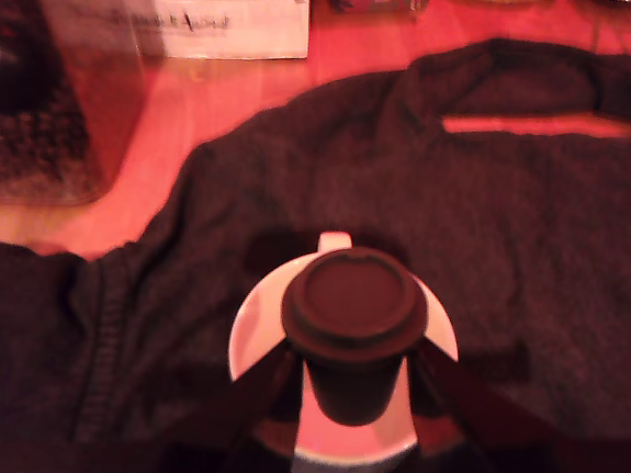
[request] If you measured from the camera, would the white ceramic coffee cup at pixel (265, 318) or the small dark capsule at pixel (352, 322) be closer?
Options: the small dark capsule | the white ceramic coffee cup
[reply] the small dark capsule
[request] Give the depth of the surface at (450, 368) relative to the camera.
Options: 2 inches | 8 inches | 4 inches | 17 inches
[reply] 4 inches
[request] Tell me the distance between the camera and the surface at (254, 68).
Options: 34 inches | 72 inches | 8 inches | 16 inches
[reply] 16 inches
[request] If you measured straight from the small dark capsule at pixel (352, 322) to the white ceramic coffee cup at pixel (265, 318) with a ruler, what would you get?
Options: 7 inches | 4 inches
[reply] 4 inches
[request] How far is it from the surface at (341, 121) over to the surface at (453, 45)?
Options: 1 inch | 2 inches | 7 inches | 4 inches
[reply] 7 inches
